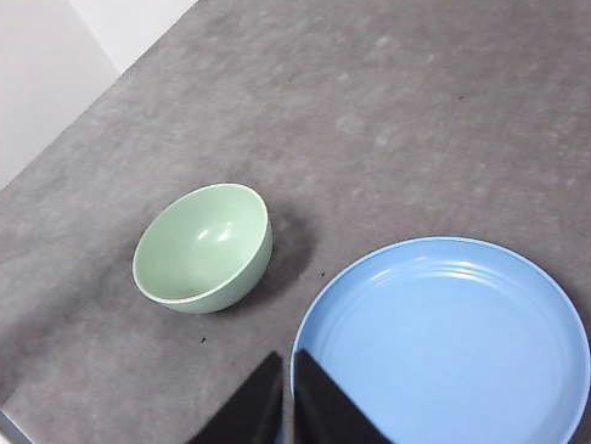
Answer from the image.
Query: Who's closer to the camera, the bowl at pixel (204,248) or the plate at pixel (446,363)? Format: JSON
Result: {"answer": "plate"}
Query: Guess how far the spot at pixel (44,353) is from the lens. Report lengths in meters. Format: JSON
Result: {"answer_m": 0.547}
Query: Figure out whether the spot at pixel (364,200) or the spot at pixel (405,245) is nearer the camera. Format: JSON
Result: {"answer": "spot at pixel (405,245)"}
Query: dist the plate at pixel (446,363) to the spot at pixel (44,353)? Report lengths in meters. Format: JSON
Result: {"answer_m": 0.395}
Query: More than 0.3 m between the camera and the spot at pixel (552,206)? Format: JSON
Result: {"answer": true}
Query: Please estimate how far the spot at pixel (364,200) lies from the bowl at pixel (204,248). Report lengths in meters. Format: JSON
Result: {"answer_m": 0.168}
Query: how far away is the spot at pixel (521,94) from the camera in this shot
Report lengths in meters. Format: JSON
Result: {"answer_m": 0.538}
